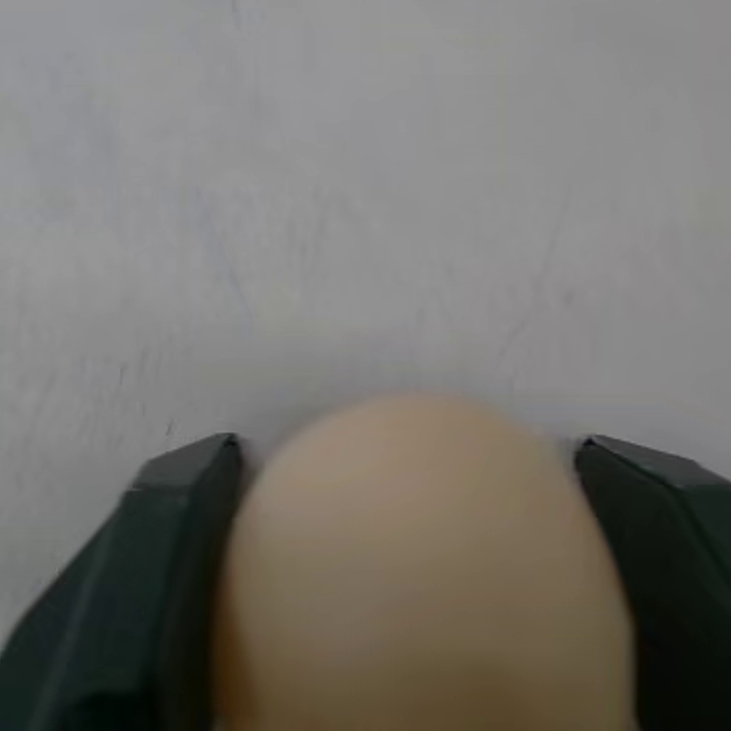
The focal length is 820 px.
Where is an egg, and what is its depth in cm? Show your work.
Position in the image: (425, 671)
Edge pixels: (213, 647), (629, 635)
Size in pixels = √((629 - 213)² + (647 - 635)²) = 416 px
Physical size ≈ 3.8 cm
Depth = focal length · physical size / size in pixels = 820 · 3.8 / 416 = 7.5 cm
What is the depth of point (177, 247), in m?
0.124
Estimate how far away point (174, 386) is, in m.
0.113
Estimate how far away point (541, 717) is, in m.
0.069
